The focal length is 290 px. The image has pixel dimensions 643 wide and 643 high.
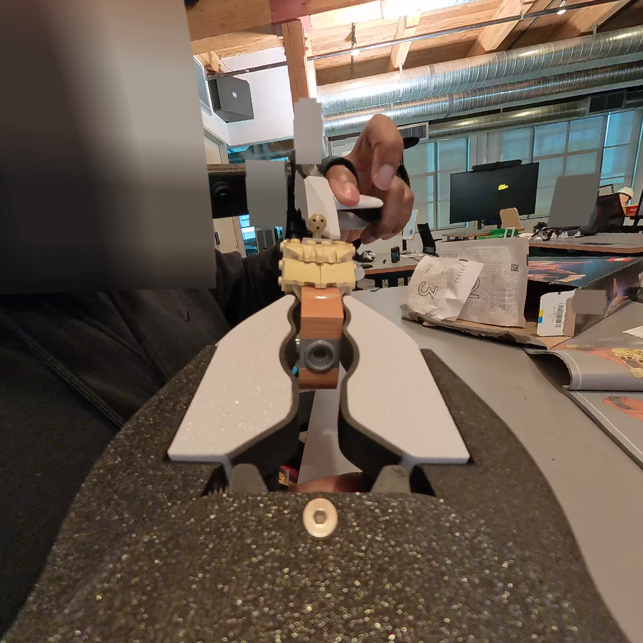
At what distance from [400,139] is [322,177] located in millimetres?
77

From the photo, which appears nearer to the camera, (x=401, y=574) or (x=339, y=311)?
(x=401, y=574)

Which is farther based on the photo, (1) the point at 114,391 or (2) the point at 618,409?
(2) the point at 618,409

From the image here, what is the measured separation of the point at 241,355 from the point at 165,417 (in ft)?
0.088

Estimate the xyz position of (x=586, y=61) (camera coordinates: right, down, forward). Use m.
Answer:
(3.556, -3.492, 3.847)

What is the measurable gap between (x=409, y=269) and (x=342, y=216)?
6.079 ft

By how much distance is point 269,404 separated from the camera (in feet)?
0.245

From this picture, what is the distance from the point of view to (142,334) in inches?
7.52

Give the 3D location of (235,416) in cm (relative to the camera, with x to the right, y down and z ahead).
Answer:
(-2.1, 2.4, 7.1)

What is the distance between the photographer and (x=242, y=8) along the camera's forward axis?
2.543 m

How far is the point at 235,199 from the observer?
0.861 ft

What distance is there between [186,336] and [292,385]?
0.636ft

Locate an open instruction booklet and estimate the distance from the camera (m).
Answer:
(606, 370), 0.278 m

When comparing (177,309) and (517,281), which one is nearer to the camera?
(177,309)

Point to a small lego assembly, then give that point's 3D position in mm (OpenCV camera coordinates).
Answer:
(318, 333), at (-1, 5, 110)

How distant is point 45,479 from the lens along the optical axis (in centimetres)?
11.5

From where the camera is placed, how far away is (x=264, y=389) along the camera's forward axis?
3.12 inches

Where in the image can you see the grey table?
[495, 404]

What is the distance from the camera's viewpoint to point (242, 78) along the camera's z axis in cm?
382.6

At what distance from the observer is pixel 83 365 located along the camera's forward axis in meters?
0.152
